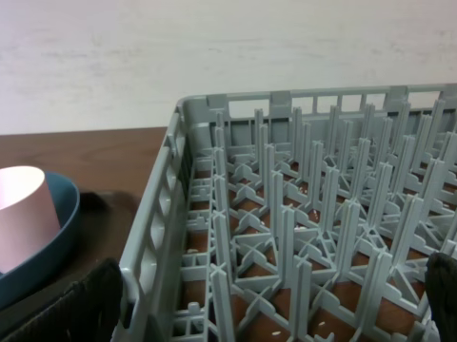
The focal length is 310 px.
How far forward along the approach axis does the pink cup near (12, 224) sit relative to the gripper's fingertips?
13.8 cm
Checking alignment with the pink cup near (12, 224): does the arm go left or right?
left
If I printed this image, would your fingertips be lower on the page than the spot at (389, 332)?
no
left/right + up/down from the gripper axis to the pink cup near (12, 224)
left 21.1 cm, then down 7.6 cm
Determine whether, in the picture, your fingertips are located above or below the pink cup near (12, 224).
below
